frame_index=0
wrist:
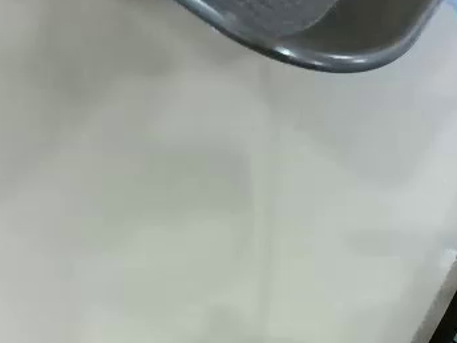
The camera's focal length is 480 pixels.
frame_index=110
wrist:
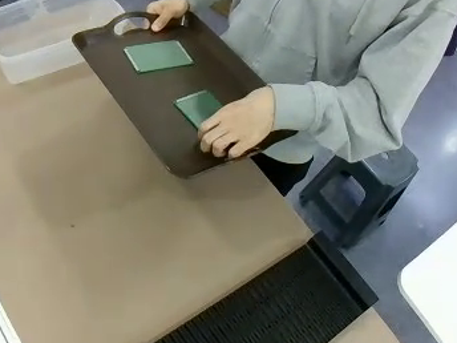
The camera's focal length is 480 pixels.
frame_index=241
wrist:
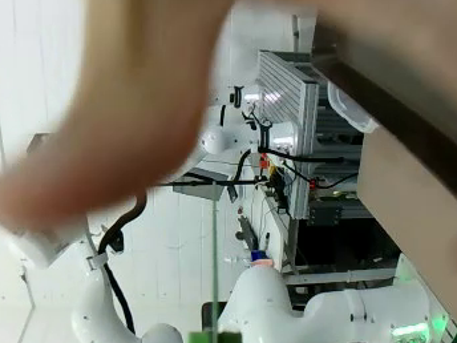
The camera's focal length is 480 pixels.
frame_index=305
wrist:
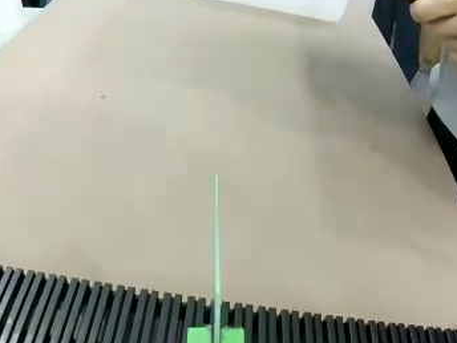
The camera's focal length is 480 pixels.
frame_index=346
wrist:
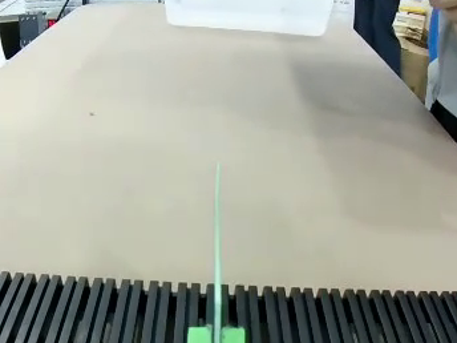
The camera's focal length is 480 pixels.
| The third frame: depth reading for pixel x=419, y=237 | 0.716 m |
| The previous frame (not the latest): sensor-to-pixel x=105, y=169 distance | 0.422 m |
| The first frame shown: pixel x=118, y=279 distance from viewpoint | 0.249 m |
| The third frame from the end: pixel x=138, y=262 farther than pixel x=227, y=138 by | 1.605 m |
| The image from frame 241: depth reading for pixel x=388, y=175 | 0.827 m |
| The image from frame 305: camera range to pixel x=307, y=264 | 0.364 m |
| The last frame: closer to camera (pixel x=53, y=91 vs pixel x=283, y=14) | Pixel x=53, y=91 |
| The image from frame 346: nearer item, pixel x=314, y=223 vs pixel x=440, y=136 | Pixel x=314, y=223 |
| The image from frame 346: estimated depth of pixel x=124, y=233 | 0.319 m |
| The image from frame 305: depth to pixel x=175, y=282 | 0.330 m |
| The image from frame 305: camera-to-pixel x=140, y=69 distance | 0.587 m |
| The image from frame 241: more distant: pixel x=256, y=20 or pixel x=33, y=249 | Pixel x=256, y=20 |
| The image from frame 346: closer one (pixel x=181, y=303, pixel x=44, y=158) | Pixel x=181, y=303 |
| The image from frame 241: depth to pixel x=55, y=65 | 2.986 m |
